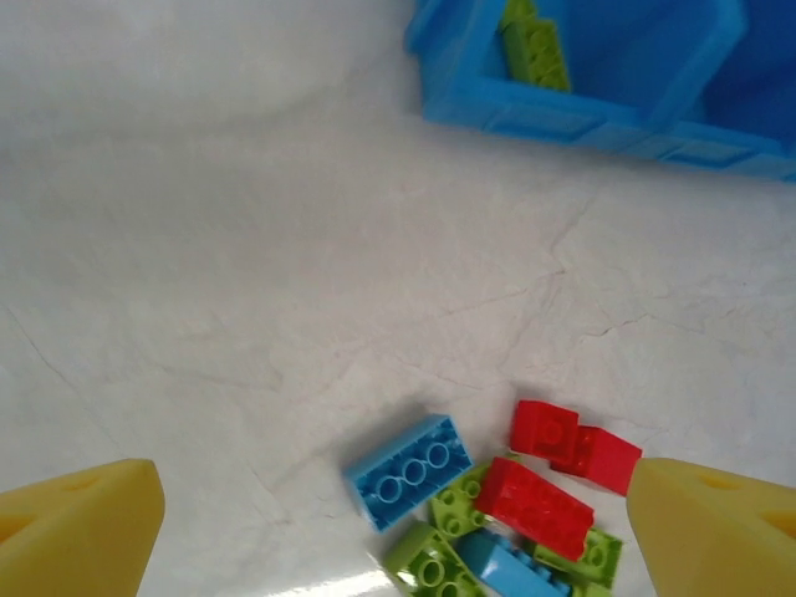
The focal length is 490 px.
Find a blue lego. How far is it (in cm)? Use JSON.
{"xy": [396, 478], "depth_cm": 24.9}
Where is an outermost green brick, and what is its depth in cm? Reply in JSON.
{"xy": [424, 565], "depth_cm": 24.8}
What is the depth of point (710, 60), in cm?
28.0
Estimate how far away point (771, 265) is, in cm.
43.4
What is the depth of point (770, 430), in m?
0.399
